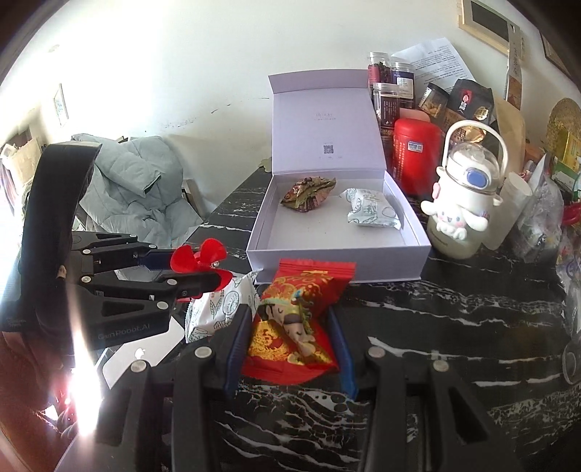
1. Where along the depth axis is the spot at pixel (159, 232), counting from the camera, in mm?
731mm.
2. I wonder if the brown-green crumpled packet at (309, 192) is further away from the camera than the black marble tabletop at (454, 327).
Yes.
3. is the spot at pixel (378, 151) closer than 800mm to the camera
Yes.
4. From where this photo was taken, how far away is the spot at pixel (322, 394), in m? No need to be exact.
0.18m.
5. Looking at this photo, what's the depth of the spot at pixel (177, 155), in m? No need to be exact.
0.83m.
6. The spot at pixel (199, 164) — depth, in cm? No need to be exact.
83cm.
